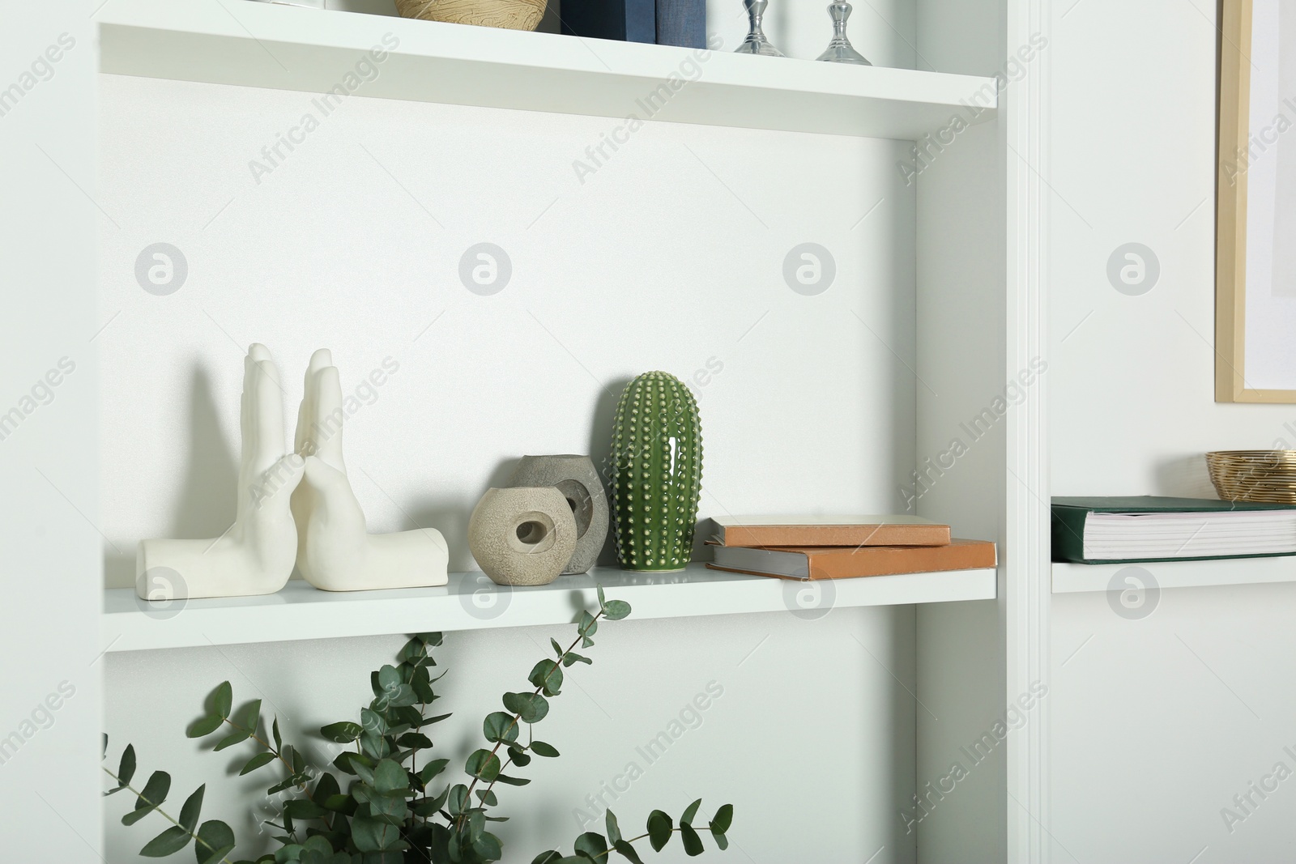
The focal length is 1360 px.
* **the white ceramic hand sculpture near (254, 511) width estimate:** 12 centimeters
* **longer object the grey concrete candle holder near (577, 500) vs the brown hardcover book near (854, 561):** The brown hardcover book
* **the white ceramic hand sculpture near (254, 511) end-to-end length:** 18 centimeters
